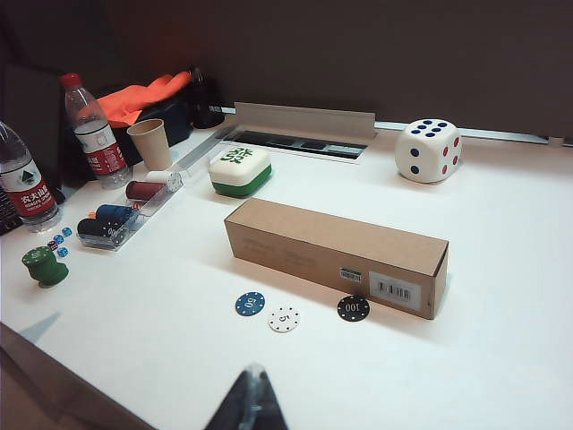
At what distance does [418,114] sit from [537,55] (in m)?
0.220

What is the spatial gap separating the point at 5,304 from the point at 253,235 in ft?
1.267

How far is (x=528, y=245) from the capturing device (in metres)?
0.532

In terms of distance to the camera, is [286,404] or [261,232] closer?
[286,404]

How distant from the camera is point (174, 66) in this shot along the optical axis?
1.071 metres

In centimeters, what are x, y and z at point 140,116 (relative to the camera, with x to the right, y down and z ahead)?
(-33.1, -21.1, 89.2)

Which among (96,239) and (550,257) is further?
(96,239)

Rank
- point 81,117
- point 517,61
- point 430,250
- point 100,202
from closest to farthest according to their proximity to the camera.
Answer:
point 430,250 < point 517,61 < point 81,117 < point 100,202

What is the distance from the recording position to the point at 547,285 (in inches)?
18.77

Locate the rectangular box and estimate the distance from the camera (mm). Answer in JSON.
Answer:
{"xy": [336, 253], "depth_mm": 485}

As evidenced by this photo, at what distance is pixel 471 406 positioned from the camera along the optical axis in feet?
1.243

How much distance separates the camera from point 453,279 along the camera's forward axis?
19.87 inches

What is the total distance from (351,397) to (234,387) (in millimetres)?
121

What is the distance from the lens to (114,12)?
107.0cm

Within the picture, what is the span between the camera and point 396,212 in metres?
0.630

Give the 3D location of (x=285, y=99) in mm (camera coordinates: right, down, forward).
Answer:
(-15, -266, 952)

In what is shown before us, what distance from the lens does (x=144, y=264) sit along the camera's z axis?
24.52 inches

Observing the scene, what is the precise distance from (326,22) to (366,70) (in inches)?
4.66
